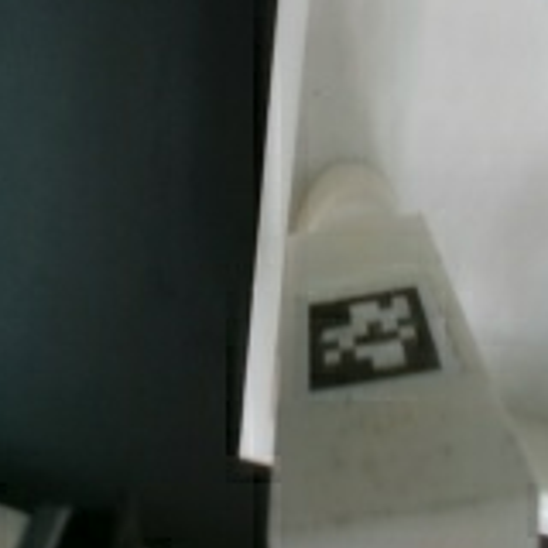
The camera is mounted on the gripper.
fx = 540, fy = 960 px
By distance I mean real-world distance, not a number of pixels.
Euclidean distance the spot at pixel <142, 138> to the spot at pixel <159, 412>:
4.8 centimeters.
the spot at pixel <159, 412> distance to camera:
16.8 centimeters.
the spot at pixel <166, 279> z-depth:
16.0 centimeters.
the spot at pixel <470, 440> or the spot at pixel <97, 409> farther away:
The spot at pixel <97, 409>.
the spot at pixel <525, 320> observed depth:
15.5 centimeters.
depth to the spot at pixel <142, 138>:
15.2 centimeters.
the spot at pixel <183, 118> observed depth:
15.1 centimeters.
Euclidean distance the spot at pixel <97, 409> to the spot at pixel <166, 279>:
3.2 centimeters.
